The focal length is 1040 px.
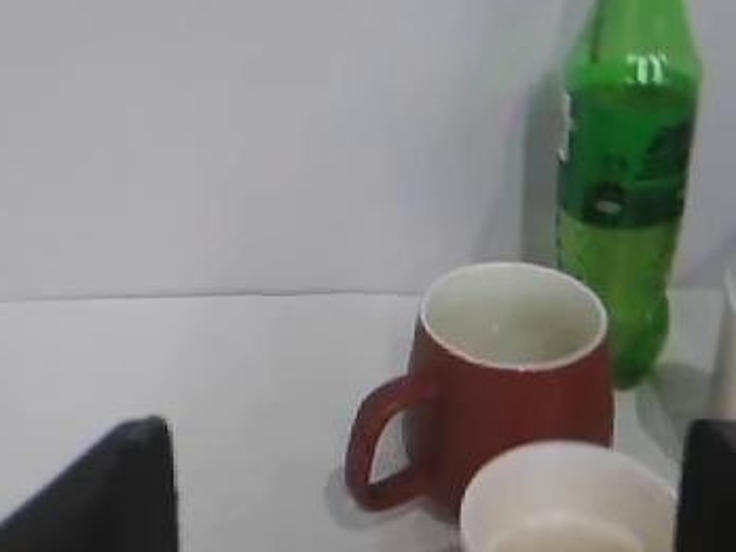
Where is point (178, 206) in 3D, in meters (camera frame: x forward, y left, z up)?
(0.591, 0.107, 0.040)

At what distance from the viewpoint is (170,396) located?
52.7 cm

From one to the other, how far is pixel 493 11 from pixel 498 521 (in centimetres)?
28.4

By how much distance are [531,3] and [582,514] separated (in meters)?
0.279

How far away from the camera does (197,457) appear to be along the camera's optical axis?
48.6cm

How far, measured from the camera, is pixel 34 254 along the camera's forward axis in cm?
60.5

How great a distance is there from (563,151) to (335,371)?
164mm

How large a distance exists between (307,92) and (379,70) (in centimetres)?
4.1

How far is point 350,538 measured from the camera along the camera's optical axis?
0.440 metres

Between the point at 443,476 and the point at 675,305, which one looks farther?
the point at 675,305

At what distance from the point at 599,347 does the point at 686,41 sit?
0.148 metres

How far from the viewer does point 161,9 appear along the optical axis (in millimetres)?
535

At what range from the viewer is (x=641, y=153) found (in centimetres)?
45.9

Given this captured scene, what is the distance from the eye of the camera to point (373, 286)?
61.7 cm

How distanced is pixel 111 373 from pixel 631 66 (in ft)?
0.985

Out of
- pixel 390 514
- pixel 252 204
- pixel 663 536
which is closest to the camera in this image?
pixel 663 536

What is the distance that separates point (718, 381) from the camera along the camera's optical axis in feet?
1.433

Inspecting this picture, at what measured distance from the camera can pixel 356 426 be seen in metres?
0.417

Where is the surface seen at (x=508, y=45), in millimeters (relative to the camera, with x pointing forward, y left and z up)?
(543, -74, 122)

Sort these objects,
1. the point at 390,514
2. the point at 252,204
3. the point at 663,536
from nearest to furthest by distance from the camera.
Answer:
the point at 663,536 < the point at 390,514 < the point at 252,204

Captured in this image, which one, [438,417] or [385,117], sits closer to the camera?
[438,417]

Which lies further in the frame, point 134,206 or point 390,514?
point 134,206

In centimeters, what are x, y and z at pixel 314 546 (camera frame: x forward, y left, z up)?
(43.7, 2.2, -11.1)
